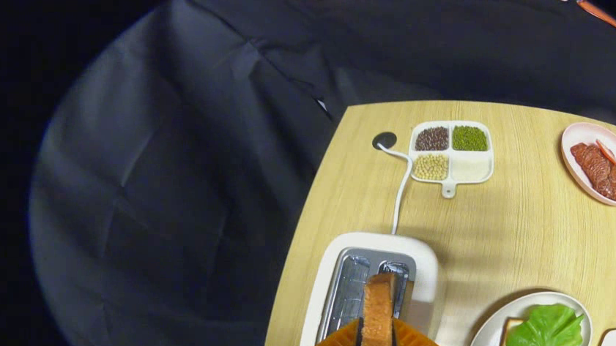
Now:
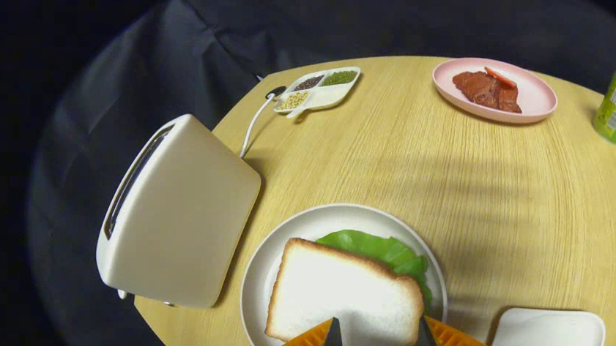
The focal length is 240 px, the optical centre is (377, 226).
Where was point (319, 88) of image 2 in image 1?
[456, 153]
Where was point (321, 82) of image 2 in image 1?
[451, 142]
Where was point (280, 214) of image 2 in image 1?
[475, 299]
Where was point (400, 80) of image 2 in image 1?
[526, 146]
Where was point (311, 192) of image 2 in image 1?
[498, 278]
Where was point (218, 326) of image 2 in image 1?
out of view
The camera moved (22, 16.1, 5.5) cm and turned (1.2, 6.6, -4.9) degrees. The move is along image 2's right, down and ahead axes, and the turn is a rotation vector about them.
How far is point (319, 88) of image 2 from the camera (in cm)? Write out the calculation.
Match in image 1: (456, 153)
Lens distortion: too large to triangulate
Depth by eye ≈ 37.7 cm
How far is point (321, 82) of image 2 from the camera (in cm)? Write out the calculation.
Match in image 1: (451, 142)
Lens distortion: too large to triangulate
Depth by eye ≈ 39.2 cm
